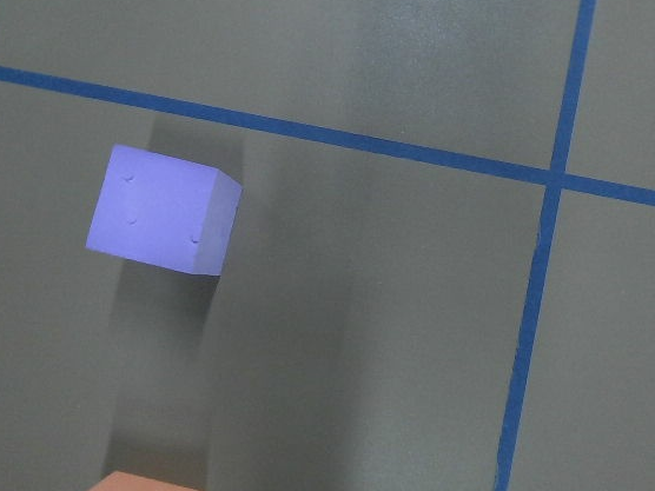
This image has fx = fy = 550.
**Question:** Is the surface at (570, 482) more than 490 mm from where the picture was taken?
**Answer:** no

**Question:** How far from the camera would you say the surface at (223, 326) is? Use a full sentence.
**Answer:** From where the picture was taken, the surface at (223, 326) is about 356 mm away.

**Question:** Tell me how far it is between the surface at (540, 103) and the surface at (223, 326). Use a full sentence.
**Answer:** The estimated distance from the surface at (223, 326) to the surface at (540, 103) is 253 mm.

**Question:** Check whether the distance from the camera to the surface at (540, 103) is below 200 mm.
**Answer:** no

